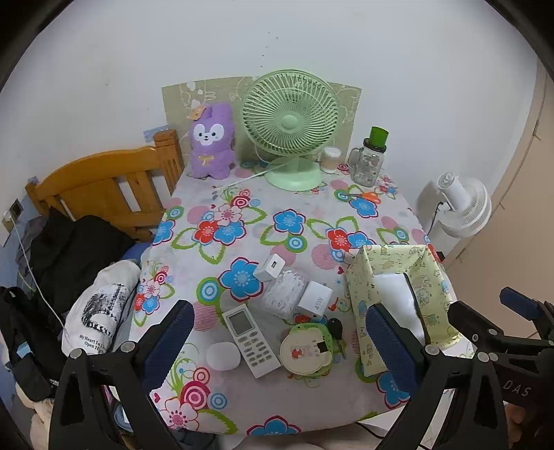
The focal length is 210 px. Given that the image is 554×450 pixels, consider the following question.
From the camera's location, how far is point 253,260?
42.4cm

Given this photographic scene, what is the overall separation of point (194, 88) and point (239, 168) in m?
0.30

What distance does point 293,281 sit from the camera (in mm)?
374

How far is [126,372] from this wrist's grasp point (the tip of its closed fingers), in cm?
9.8

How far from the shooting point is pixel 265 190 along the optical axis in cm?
56.9

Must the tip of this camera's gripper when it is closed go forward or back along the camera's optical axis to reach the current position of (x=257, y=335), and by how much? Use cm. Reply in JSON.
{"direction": "forward", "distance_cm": 18.0}

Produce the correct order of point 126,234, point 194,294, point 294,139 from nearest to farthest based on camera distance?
point 194,294, point 294,139, point 126,234

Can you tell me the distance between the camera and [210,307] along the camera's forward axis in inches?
13.81

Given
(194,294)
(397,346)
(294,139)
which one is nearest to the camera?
(397,346)

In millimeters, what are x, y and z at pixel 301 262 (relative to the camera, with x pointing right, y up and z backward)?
(45, -42, -425)

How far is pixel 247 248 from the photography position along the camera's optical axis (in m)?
0.44

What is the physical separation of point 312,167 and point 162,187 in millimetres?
547

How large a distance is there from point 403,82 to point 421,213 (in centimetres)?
69.7

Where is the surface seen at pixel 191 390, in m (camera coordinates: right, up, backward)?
(-0.139, -0.235, -0.255)

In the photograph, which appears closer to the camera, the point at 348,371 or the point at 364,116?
the point at 348,371

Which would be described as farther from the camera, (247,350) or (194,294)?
(194,294)

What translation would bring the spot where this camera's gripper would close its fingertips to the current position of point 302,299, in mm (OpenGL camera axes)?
(40, -63, -216)

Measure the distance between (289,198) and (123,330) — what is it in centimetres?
60.3

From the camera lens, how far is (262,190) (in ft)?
1.87

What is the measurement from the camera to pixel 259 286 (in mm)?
387

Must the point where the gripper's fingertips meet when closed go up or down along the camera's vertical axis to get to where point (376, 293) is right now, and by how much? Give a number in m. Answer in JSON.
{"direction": "down", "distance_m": 0.040}

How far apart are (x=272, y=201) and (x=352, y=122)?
0.39 meters

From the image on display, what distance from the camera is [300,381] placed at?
280 mm

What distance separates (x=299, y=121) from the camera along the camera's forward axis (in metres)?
0.38

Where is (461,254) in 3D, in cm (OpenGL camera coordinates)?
(126.4, -8.9, -107.0)

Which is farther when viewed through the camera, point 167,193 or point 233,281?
point 167,193

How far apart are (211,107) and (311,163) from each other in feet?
1.17
